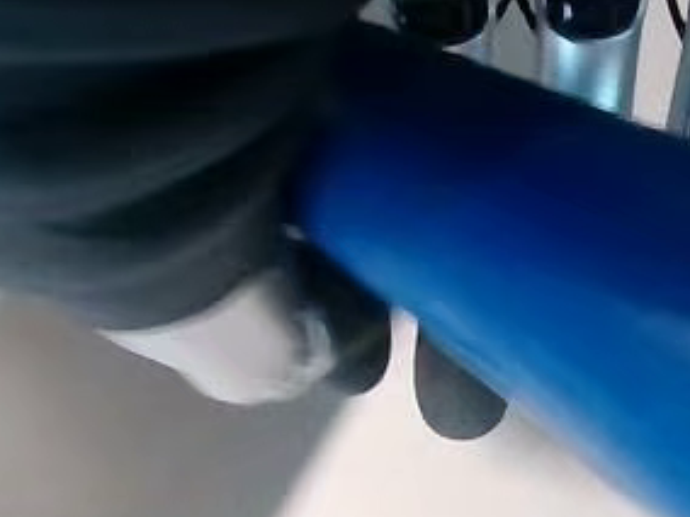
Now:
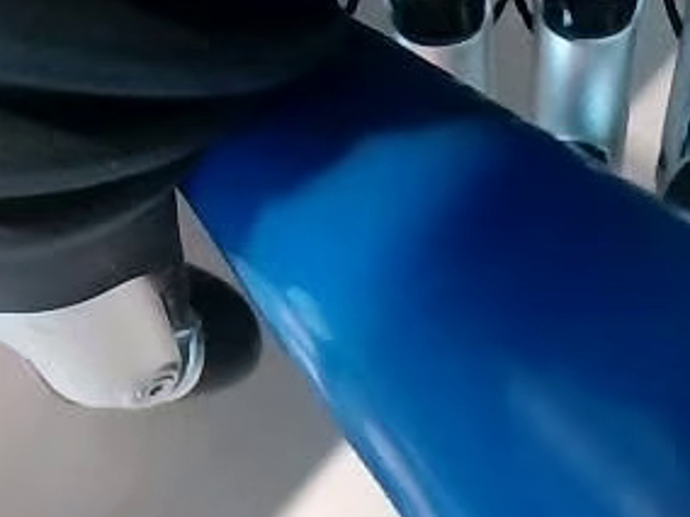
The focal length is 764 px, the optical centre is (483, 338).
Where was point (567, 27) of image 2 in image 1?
on the gripper
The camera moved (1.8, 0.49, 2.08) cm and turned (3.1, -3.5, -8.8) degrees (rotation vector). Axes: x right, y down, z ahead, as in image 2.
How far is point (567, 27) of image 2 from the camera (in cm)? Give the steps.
Same point in image 1: it moves with the camera, so can't triangulate
Depth by eye ≈ 13.7 cm
